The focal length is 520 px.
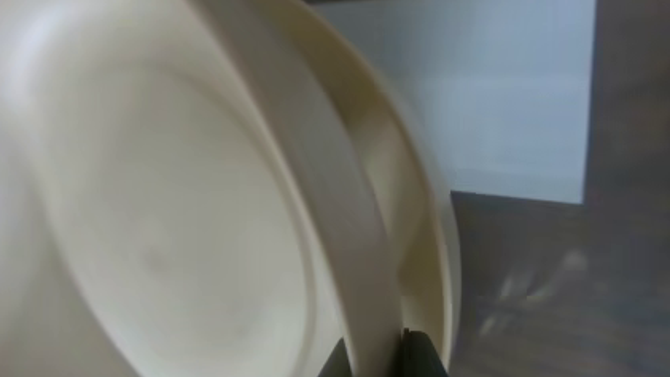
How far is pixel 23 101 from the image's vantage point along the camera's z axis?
15.2 cm

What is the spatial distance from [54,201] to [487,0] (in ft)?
0.504

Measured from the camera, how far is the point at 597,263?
6.56 inches

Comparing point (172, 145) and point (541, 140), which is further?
point (541, 140)

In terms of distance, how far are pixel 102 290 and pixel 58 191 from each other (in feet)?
0.110

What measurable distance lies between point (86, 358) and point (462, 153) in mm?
143

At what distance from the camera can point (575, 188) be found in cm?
16.6

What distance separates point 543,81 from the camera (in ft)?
0.542

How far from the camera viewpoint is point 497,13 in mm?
169

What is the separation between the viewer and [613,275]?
165mm

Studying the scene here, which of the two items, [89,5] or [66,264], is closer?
[89,5]

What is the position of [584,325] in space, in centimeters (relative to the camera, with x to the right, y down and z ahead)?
(8.6, 4.7, 17.2)

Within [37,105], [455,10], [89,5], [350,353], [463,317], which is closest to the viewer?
[350,353]

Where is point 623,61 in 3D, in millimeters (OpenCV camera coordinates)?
(88, -39, 151)

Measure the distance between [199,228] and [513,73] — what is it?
0.112 metres

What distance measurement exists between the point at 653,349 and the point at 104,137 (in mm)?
181

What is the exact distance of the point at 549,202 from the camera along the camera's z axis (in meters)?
0.171

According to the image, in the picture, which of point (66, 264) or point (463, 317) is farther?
point (463, 317)

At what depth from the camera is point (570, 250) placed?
170mm

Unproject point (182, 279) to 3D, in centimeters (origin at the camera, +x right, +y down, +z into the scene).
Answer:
(-4.3, 2.6, 15.2)

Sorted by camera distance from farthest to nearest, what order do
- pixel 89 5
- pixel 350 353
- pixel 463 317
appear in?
pixel 463 317 > pixel 89 5 > pixel 350 353

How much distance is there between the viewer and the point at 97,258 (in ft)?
0.542

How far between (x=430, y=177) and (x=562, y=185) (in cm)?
4.7
